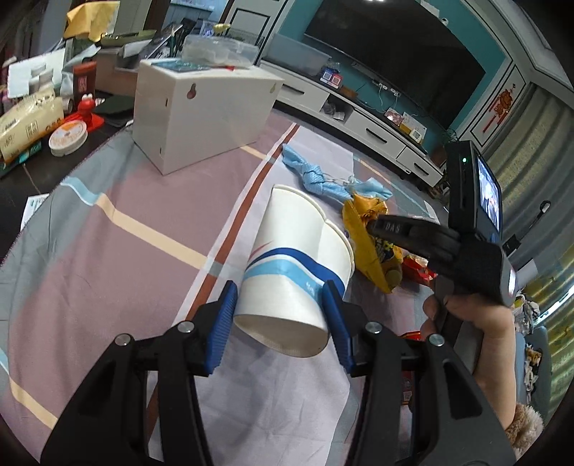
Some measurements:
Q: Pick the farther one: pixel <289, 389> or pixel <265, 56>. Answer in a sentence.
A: Between pixel <289, 389> and pixel <265, 56>, the object deeper in the scene is pixel <265, 56>.
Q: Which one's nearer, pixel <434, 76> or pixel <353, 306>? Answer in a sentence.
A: For pixel <434, 76> versus pixel <353, 306>, closer to the camera is pixel <353, 306>.
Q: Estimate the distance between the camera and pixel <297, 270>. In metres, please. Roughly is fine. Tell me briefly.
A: Pixel <297, 270> lies at roughly 0.11 m from the camera.
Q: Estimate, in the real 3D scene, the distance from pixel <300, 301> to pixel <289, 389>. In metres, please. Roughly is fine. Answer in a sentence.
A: The direct distance between pixel <300, 301> and pixel <289, 389> works out to 0.11 m.
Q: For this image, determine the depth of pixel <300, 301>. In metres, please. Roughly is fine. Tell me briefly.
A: Judging by eye, pixel <300, 301> is 0.09 m from the camera.
